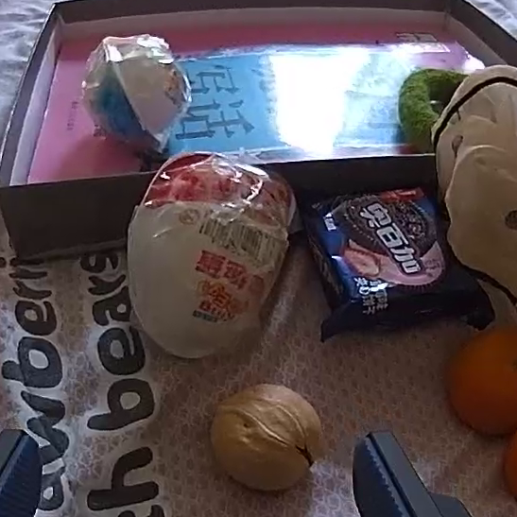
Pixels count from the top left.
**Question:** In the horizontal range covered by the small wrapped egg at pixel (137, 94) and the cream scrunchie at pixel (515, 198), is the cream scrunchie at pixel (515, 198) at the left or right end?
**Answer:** Right.

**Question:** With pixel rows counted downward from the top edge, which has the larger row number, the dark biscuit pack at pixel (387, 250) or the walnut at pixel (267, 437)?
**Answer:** The walnut.

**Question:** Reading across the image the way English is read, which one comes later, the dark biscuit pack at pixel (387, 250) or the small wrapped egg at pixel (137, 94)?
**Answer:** The dark biscuit pack.

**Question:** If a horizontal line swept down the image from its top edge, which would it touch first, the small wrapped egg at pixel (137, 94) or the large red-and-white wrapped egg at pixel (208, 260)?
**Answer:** The small wrapped egg.

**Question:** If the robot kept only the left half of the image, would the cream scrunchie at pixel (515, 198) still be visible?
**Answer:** No.

